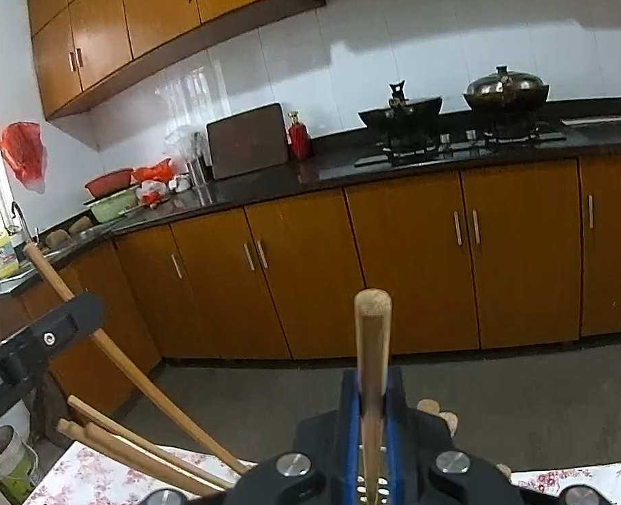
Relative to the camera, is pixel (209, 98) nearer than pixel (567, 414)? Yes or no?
No
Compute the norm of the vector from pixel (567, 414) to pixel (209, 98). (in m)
2.07 m
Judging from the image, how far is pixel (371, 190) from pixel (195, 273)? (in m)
0.81 m
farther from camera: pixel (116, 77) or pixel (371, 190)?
Pixel (116, 77)
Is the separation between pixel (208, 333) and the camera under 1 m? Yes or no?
No
